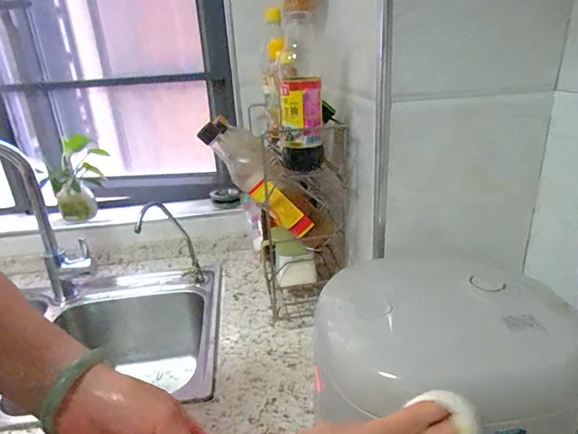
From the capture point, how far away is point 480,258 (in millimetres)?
597

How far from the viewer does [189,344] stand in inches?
32.08

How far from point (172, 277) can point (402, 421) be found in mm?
701

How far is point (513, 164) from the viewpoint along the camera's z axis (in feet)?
1.823

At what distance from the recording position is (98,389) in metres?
0.298

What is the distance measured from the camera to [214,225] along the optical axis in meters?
1.000

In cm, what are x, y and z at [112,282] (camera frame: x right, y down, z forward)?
(-40.2, 14.9, 91.0)

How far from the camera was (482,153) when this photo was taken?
0.559 meters

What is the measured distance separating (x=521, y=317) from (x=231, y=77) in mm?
757

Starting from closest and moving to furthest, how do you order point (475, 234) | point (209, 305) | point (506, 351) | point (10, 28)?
point (506, 351), point (475, 234), point (209, 305), point (10, 28)

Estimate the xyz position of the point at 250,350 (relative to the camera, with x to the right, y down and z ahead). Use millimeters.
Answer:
(-65, 222, 662)

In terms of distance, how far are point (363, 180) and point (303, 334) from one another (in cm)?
28.3

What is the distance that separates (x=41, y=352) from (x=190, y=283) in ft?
1.886

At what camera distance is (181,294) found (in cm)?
86.2

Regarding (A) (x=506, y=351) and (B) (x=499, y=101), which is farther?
(B) (x=499, y=101)

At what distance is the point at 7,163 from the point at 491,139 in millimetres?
1051

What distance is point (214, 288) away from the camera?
0.846 meters

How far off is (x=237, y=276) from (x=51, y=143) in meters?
0.588

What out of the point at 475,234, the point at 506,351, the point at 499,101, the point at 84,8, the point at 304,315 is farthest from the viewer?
the point at 84,8

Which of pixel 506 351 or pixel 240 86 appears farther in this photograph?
pixel 240 86

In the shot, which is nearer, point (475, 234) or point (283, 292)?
point (475, 234)

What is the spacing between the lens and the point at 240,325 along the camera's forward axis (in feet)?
2.369

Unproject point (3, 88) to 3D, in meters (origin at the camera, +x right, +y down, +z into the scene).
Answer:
(-0.661, -0.297, 0.931)
